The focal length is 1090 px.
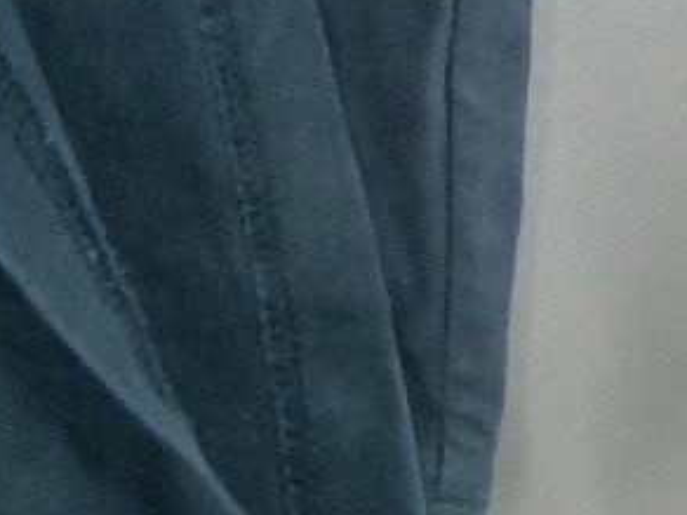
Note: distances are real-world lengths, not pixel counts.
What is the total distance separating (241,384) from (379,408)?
0.92 inches

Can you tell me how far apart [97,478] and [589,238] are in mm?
94

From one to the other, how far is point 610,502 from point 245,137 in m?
0.093

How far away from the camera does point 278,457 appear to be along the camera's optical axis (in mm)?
184

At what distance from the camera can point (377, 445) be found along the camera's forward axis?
18.5 centimetres

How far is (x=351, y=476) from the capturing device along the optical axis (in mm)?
185

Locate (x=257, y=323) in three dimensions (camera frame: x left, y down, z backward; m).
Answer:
(0.014, 0.011, -0.184)

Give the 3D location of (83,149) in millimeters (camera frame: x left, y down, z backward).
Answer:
(42, -18, -184)

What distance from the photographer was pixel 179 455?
0.180 m

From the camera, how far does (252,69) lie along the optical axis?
0.184 m

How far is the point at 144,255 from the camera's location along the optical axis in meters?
0.184

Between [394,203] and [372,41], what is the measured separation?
0.028 metres

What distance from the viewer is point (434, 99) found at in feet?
0.611

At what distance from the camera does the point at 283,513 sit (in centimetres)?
18.4

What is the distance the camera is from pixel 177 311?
0.605 ft

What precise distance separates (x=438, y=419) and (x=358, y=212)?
0.127ft

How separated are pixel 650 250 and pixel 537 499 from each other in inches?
1.97

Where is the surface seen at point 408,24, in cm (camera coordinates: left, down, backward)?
(-1.1, -4.0, -18.6)
